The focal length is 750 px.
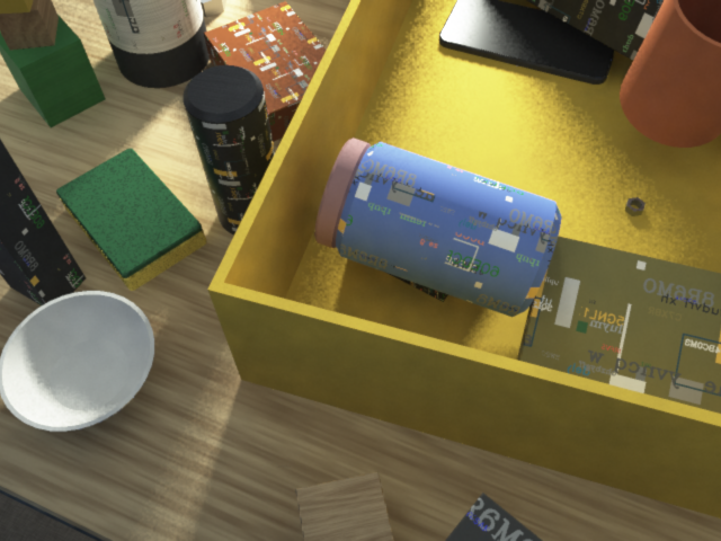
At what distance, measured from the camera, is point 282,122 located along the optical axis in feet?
2.06

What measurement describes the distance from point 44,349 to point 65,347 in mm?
14

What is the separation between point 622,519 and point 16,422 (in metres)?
0.40

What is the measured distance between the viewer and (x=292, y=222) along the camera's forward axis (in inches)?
20.59

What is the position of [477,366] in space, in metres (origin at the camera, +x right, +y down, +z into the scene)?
(0.062, 0.051, 0.396)

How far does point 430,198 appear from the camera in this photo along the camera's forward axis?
1.513 feet

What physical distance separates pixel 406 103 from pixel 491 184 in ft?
0.68

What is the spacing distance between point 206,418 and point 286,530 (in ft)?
0.31

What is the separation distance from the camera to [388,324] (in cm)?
53.8

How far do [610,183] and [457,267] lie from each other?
8.24 inches

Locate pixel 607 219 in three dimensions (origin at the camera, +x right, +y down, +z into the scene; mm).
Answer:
(193, -40, 584)

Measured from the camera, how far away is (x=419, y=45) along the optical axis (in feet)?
2.29

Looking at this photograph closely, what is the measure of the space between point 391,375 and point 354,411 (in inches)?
3.03

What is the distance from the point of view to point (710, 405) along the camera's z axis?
457mm

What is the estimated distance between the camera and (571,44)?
0.68m

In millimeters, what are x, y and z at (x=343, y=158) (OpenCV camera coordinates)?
(-11, -71, 472)

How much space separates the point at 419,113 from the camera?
65.1 cm

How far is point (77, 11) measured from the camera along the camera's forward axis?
74.3cm
